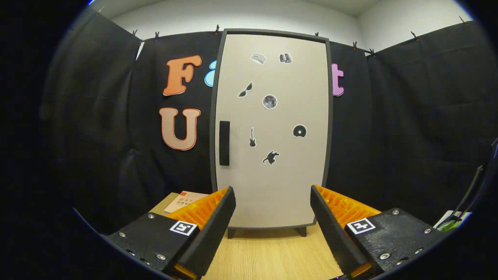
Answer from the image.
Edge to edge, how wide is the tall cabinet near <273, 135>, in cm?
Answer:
Approximately 35.9 cm.
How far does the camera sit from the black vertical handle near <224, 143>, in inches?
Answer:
Around 16.6 in.
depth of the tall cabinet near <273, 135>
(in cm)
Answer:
Somewhere near 45.1 cm.
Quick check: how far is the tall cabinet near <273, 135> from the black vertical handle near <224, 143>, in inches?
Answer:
~5.5 in
